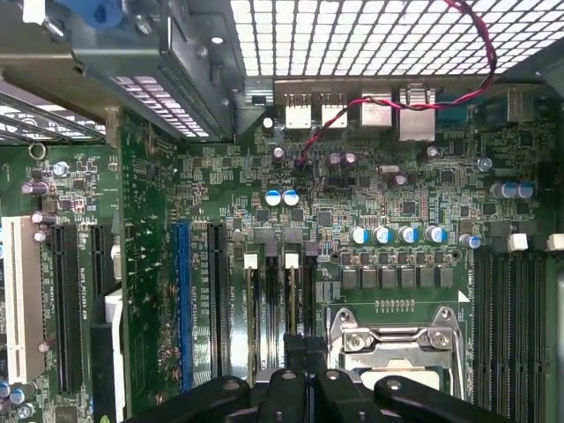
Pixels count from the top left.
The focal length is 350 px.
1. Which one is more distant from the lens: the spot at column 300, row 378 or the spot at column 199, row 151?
spot at column 199, row 151
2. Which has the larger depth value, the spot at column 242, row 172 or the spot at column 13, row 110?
spot at column 242, row 172
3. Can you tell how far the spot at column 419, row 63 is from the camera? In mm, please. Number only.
139
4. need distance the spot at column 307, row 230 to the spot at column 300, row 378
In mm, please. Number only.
90
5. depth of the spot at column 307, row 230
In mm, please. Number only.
189
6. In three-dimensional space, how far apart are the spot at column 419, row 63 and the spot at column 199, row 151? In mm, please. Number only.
113
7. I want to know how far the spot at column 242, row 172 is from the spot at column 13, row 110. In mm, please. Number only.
100
